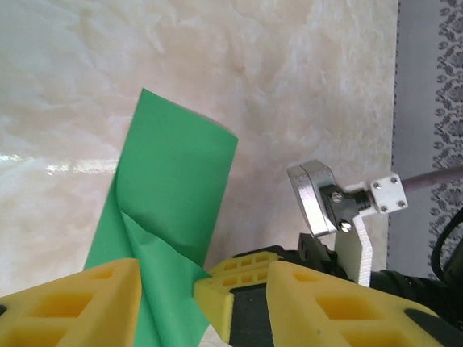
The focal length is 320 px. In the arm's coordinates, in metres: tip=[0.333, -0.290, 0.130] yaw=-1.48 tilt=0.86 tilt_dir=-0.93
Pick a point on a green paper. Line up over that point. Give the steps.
Green paper: at (161, 208)
Spot straight below the gripper: (57, 212)
Error right in the picture ≈ 0.070 m
Error up in the picture ≈ -0.007 m
Picture right, in the arm's axes = (cos(yaw), sin(yaw)) = (cos(-1.48), sin(-1.48)) = (0.091, -0.996)
Picture up, in the arm's axes = (-sin(yaw), cos(yaw)) = (0.996, 0.091)
Move = error right × picture right + error up × picture up = 0.070 × (0.091, -0.996) + (-0.007) × (0.996, 0.091) = (-0.001, -0.070) m
New position = tip + move = (0.333, -0.290) + (-0.001, -0.070) = (0.332, -0.360) m
Length of the move = √((-0.001)² + (-0.070)²) = 0.070 m
Lined up before moving (within 0.02 m)? 0.070 ≥ 0.02, so no
